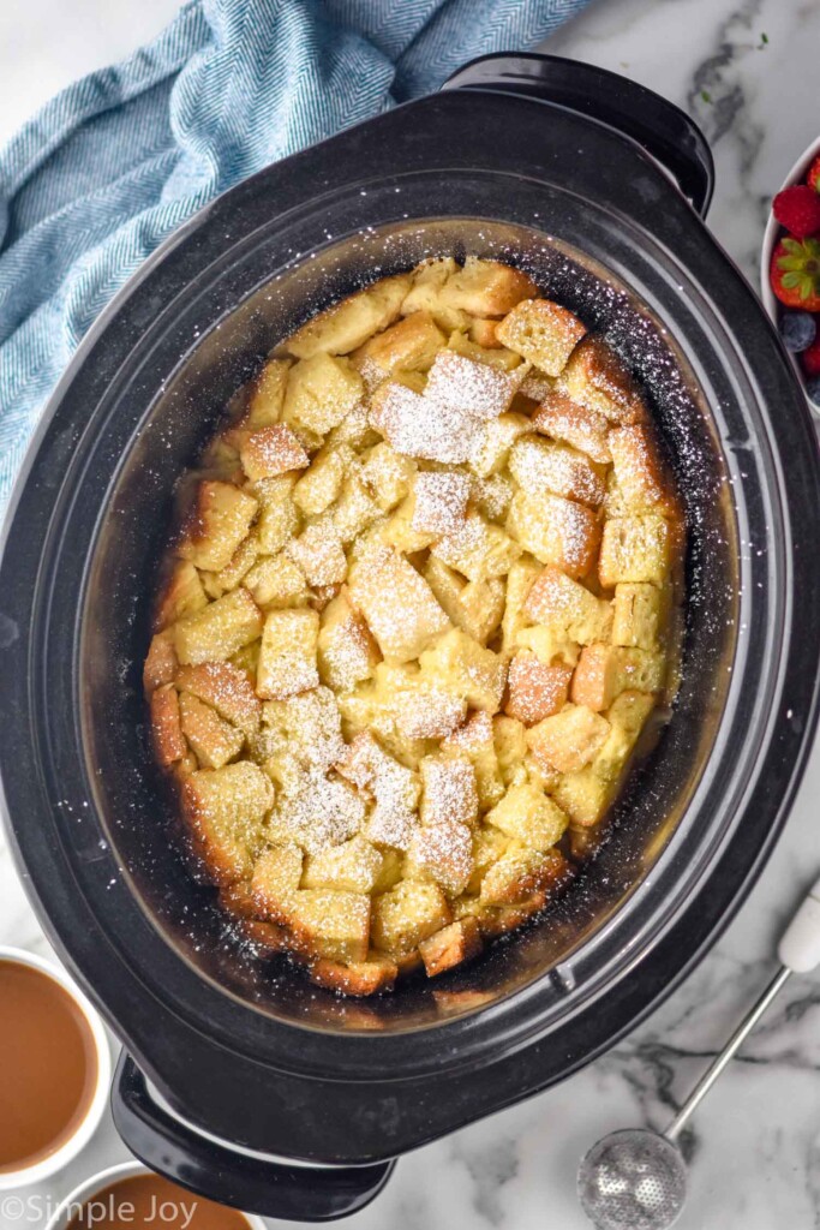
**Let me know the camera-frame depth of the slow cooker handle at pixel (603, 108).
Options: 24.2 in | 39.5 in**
24.2 in

